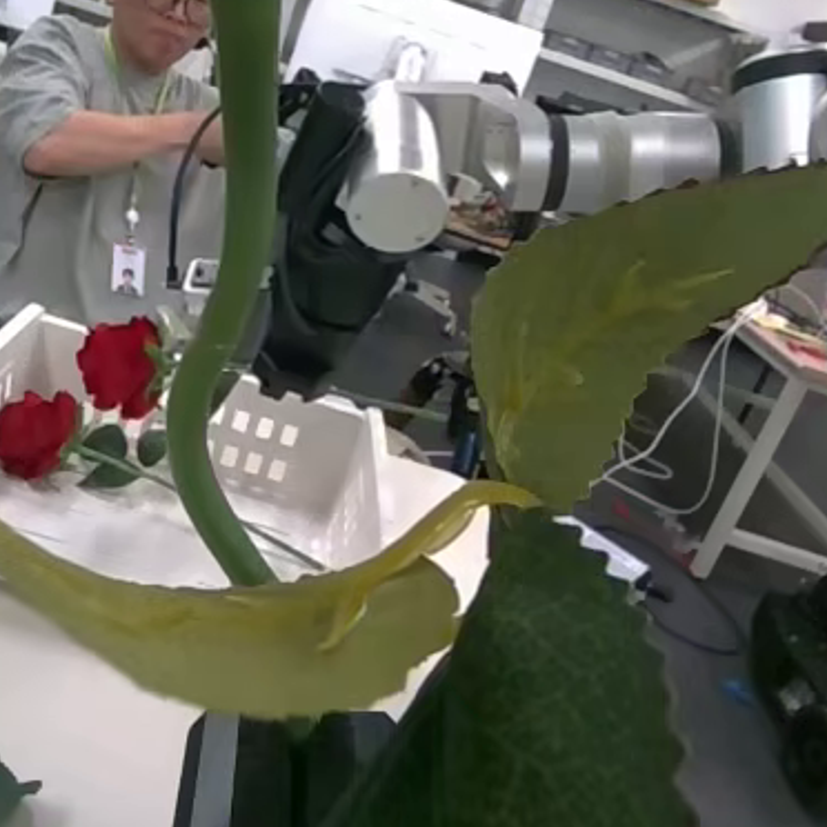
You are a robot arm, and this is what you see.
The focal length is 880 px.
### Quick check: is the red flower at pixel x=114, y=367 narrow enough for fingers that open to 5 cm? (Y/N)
N

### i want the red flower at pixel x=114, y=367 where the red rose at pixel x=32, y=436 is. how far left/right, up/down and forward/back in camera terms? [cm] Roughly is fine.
8 cm to the left, then 6 cm down, then 4 cm forward

